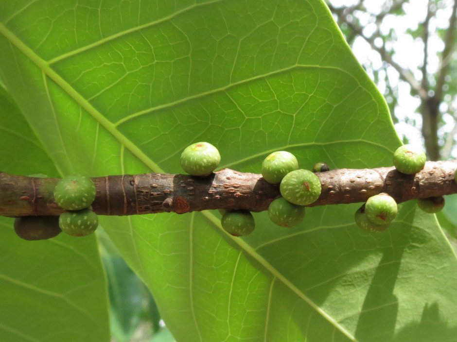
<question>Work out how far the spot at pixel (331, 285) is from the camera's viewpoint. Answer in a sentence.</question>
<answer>The camera depth at the spot at pixel (331, 285) is 20.0 cm.</answer>
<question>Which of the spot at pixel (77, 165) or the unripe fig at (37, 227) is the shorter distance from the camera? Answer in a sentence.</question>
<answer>The spot at pixel (77, 165) and the unripe fig at (37, 227) differ in depth, and the closer of them is the unripe fig at (37, 227).</answer>
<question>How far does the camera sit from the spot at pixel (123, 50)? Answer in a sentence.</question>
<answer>The range from the camera to the spot at pixel (123, 50) is 18.2 cm.</answer>
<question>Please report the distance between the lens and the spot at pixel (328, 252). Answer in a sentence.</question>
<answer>In this image, the depth of the spot at pixel (328, 252) is roughly 19.8 cm.</answer>
